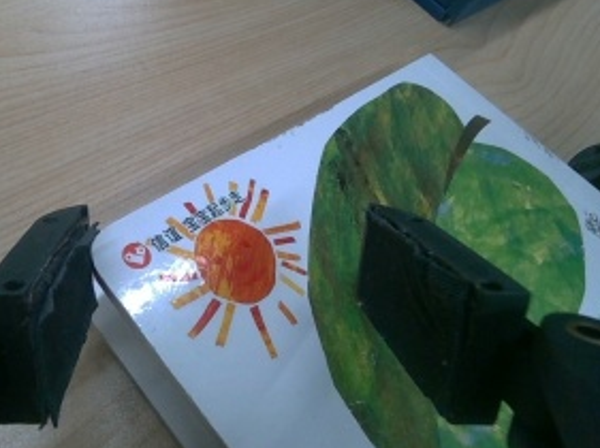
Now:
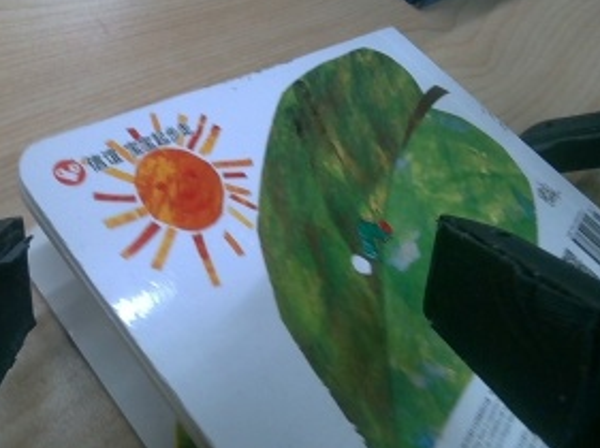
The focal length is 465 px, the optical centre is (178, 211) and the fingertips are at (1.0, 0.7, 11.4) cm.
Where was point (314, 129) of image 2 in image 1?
[357, 181]
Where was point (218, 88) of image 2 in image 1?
[264, 148]
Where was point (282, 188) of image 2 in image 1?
[329, 250]
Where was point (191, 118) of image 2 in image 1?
[241, 184]
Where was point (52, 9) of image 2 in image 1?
[91, 49]
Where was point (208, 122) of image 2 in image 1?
[256, 187]
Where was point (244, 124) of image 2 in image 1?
[291, 185]
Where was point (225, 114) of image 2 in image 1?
[272, 175]
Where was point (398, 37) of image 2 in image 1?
[436, 64]
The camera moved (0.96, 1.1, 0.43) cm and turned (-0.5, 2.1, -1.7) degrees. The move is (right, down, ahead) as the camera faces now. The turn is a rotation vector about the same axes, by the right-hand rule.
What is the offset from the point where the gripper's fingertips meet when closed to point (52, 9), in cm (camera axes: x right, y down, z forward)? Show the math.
Same point in image 1: (91, 49)
Lens distortion: small
Corrected for the turn = (91, 49) rotated by (0.5, -2.1, 1.7) degrees = (78, 40)
Parallax in y = 40 - 9 = 31 px
Pixels from centre = 40 - 211 = -171 px
Depth = (focal length * move down - pixels from centre * move ahead) / parallax = (465 * 1.1 - (-171) * 0.43) / 31 = (511.5 - (-73.53)) / 31 = 585.03 / 31 = 18.9 cm
Right of the camera = (x - centre x) * depth / focal length = (52 - 178) * 18.9 / 465 = -5.1 cm
Down from the camera = (y - centre y) * depth / focal length = (9 - 211) * 18.9 / 465 = -8.2 cm
From the fingertips = (right, down, depth) - fingertips = (-5.1, -8.2, 18.9) - (1.0, 0.7, 11.4) = (-6.1, -8.9, 7.5) cm
Between the fingers? no
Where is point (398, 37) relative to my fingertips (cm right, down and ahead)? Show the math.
Same point in image 1: (436, 64)
Lens distortion: small
Corrected for the turn = (436, 64) rotated by (0.5, -2.1, 1.7) degrees = (419, 70)
Parallax in y = 70 - 37 = 33 px
Pixels from centre = 70 - 211 = -141 px
Depth = (focal length * move down - pixels from centre * move ahead) / parallax = (465 * 1.1 - (-141) * 0.43) / 33 = (511.5 - (-60.63)) / 33 = 572.13 / 33 = 17.3 cm
Right of the camera = (x - centre x) * depth / focal length = (398 - 178) * 17.3 / 465 = 8.2 cm
Down from the camera = (y - centre y) * depth / focal length = (37 - 211) * 17.3 / 465 = -6.5 cm
From the fingertips = (right, down, depth) - fingertips = (8.2, -6.5, 17.3) - (1.0, 0.7, 11.4) = (7.2, -7.2, 5.9) cm
Between the fingers? no
